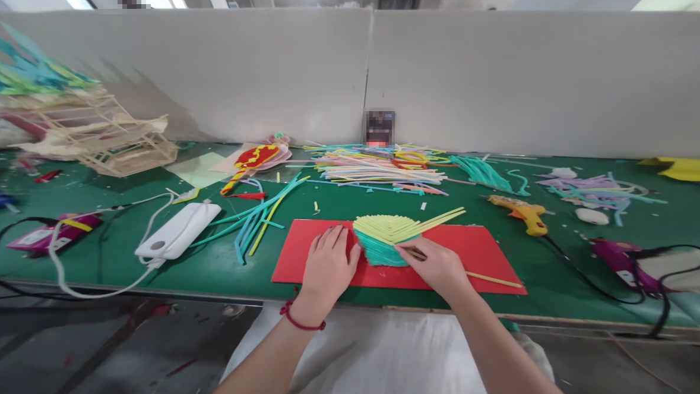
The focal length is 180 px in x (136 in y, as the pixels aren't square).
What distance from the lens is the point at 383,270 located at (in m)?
0.31

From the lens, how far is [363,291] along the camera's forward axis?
0.29 metres

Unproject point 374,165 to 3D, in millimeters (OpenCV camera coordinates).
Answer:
(66, -115, 504)

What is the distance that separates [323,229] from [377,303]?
0.18m

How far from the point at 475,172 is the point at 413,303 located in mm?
470

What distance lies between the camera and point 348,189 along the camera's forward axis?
1.545 ft

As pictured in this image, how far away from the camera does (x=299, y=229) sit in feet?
1.20

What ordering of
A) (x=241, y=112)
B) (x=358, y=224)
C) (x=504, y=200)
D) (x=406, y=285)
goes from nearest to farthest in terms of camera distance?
(x=406, y=285), (x=358, y=224), (x=504, y=200), (x=241, y=112)

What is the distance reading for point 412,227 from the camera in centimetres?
37.1

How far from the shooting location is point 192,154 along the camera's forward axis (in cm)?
62.0

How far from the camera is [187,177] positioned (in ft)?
1.68

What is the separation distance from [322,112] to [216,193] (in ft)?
1.37

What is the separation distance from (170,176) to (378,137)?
814 mm

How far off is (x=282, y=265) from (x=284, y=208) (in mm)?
161

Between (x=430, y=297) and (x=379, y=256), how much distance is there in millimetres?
102

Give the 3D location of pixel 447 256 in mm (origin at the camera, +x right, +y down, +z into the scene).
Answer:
(139, 112, 268)

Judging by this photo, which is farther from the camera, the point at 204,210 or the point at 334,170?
the point at 334,170

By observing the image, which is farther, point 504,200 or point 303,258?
point 504,200

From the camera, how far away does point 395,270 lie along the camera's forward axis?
1.016 feet

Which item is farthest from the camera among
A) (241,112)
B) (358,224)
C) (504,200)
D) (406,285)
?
(241,112)

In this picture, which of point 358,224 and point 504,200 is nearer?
point 358,224

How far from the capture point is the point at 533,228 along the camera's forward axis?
1.260 feet

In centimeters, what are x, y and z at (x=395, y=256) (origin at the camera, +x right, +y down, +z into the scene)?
(7.8, 13.5, 32.2)
